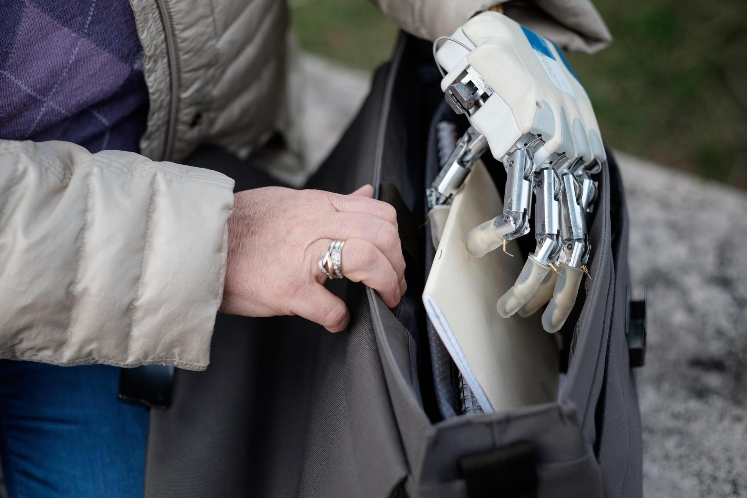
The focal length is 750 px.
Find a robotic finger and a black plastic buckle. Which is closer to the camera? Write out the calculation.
Robotic finger: pixel (570, 249), depth: about 37.3 cm
Black plastic buckle: pixel (636, 329), depth: about 44.6 cm
Compare the depths: 37.3 < 44.6
Answer: robotic finger
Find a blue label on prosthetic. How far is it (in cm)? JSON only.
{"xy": [551, 62], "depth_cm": 42.1}
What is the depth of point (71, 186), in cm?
36.3
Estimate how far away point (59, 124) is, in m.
0.442
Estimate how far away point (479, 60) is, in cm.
38.0
